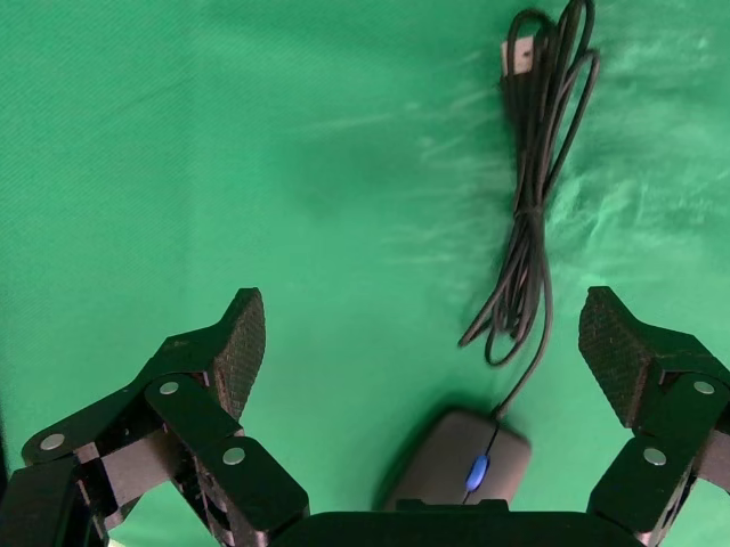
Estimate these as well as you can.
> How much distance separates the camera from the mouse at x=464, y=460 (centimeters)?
Depth: 25 cm.
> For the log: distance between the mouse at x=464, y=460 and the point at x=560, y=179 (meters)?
Roughly 0.15 m.
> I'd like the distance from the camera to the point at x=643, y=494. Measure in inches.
I'd say 3 in.
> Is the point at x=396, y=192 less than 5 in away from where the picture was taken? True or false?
False
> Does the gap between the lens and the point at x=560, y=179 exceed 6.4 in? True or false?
True
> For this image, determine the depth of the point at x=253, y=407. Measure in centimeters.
It's about 26 cm away.
